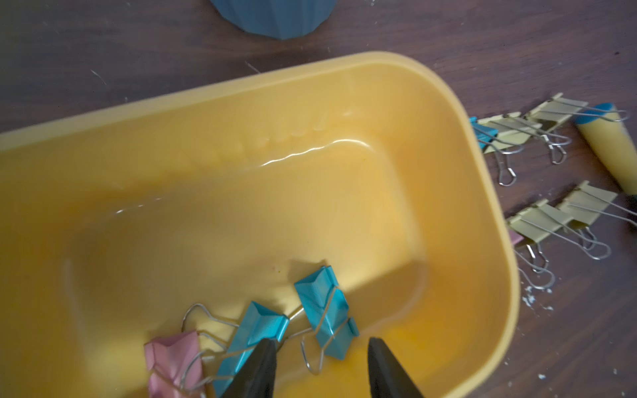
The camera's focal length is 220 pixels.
Question: Find which of the pink clip at (172,358) and the yellow storage box at (344,68) lies farther from the camera.
Answer: pink clip

Question: distance from pixel (236,182) to the pink clip at (172,358)? (in centimeters)
Answer: 10.2

Question: Report the point-to-point distance between the yellow storage box at (344,68) and the blue binder clip at (325,310). (in centimeters)
Answer: 12.8

Question: What's the depth to the blue binder clip at (325,310)? (in centimeters)
Answer: 14.5

Question: What's the range from the camera to pixel (572,275)? (in centimeters)
Answer: 21.9

Question: How far is it from pixel (484,209) over to pixel (572,275)? (in centimeters)
Answer: 18.9

Question: What is the distance between the camera and pixel (257,273)? (in centimeters)
Answer: 15.0

